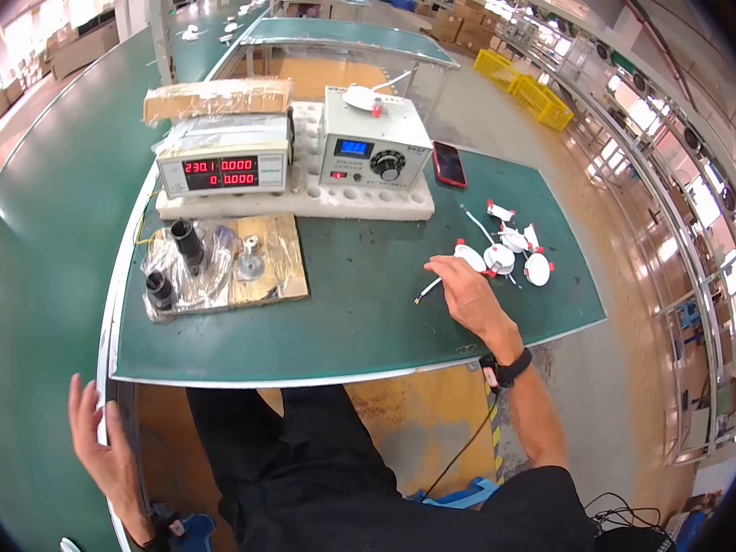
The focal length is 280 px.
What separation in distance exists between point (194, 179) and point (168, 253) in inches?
5.72

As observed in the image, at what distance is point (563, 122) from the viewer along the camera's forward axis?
10.211ft

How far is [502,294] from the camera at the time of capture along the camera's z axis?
53.3 cm

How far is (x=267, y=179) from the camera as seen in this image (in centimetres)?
41.3

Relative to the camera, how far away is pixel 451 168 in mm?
674

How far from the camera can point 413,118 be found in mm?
478

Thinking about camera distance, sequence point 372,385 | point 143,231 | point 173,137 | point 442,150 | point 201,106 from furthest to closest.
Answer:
point 372,385 → point 442,150 → point 143,231 → point 201,106 → point 173,137

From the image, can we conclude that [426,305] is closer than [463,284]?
No

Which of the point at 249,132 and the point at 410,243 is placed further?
the point at 410,243

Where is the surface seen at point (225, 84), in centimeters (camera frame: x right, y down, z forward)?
(-25.7, -35.3, 38.3)

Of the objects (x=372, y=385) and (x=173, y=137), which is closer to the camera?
(x=173, y=137)

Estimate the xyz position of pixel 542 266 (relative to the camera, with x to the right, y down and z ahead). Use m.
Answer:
(0.412, -0.021, 0.572)

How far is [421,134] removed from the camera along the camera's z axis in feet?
1.523

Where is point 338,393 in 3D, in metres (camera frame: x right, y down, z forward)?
(-0.058, 0.238, 0.535)

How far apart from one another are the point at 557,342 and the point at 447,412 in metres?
0.969

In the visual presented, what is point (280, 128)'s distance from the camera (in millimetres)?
397

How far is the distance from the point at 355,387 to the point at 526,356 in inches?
33.76

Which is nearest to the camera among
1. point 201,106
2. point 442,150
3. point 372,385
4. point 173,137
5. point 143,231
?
point 173,137

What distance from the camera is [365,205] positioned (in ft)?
1.688

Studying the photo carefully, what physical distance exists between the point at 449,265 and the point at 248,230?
342 millimetres

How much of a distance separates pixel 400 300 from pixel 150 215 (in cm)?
52.1

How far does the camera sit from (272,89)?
0.405 meters

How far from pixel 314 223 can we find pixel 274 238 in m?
0.086
